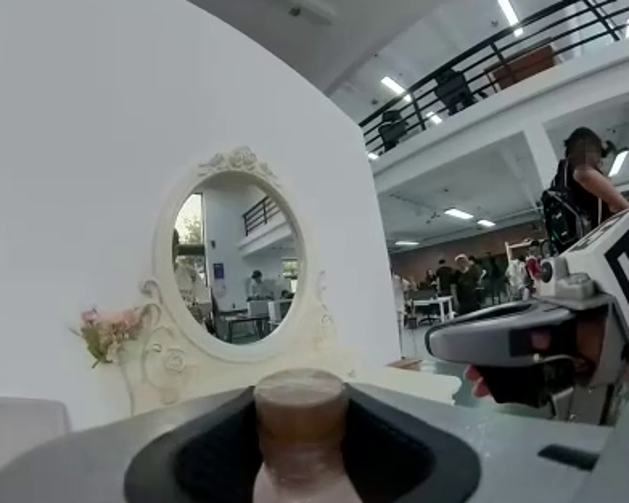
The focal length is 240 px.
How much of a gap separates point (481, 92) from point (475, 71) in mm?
320

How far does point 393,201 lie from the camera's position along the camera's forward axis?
4053 mm

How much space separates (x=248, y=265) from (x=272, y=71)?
1.006m

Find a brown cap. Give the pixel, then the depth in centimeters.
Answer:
(303, 412), 7.9 centimeters

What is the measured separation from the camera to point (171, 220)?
2.056 feet

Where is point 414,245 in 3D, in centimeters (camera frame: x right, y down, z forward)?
(230.8, -16.3, 547.9)

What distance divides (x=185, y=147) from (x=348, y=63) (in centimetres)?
446.3

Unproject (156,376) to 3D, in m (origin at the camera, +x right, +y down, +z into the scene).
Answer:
(-0.416, 0.332, 0.519)

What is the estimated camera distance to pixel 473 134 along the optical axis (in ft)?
7.832

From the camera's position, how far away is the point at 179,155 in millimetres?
702

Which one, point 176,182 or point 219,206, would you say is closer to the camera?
point 176,182

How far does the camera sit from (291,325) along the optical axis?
812 mm

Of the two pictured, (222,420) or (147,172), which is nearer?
(222,420)

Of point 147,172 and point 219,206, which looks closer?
point 147,172

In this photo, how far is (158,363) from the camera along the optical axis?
53.1cm

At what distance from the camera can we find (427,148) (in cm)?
285.5

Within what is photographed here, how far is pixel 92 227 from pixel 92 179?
0.489ft

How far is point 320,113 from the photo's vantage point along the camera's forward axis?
122.4 cm
